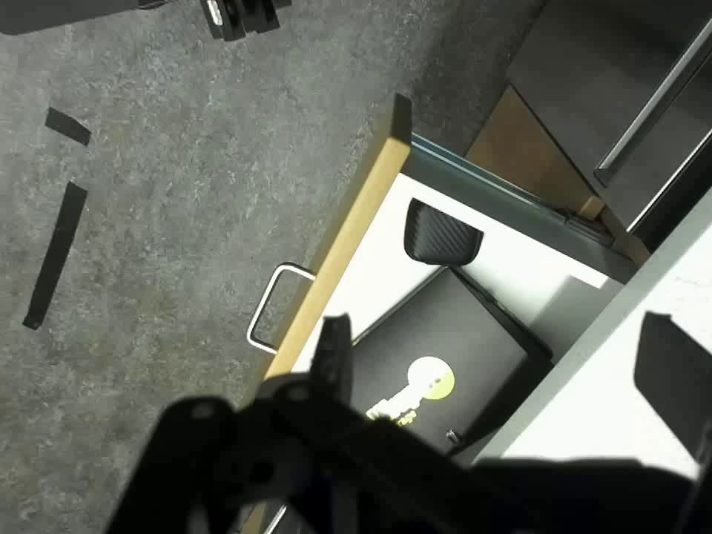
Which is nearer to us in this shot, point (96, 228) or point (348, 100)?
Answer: point (348, 100)
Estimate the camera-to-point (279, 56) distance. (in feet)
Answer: 3.8
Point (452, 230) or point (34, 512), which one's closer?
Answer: point (452, 230)
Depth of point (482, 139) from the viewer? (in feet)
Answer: 3.6
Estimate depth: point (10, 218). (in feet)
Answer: 4.7
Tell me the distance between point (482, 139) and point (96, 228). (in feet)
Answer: 3.2
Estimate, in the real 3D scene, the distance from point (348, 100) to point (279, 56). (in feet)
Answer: 0.6
